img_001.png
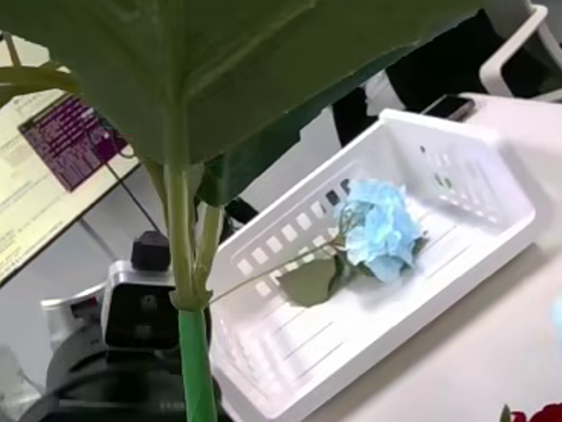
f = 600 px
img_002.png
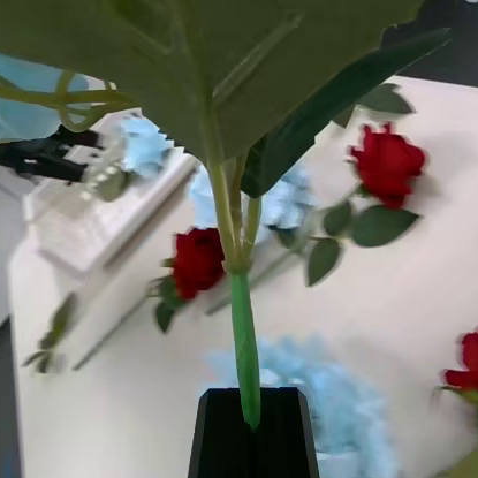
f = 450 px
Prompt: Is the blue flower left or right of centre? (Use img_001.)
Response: right

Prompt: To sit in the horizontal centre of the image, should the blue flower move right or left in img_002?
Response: left

